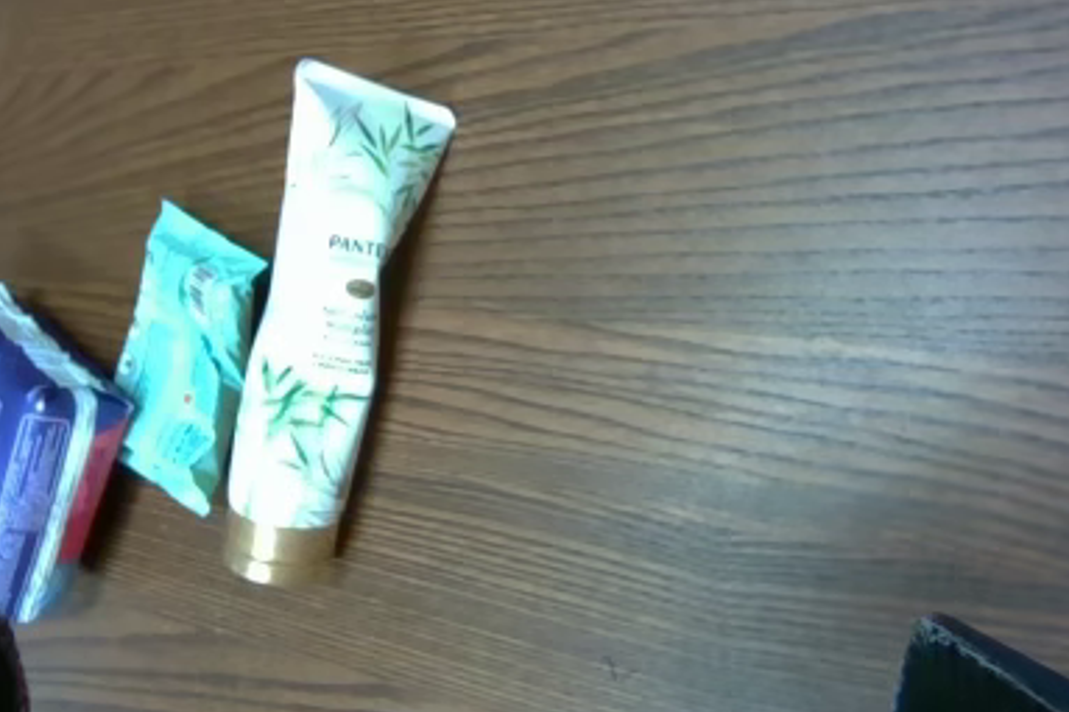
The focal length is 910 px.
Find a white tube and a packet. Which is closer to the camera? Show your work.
White tube: pixel (367, 135), depth ≈ 36.6 cm
Packet: pixel (180, 372), depth ≈ 42.5 cm
Comparison: 36.6 < 42.5
Closer to the camera: white tube
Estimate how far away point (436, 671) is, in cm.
38.3
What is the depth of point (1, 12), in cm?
54.7
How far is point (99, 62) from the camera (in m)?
0.505
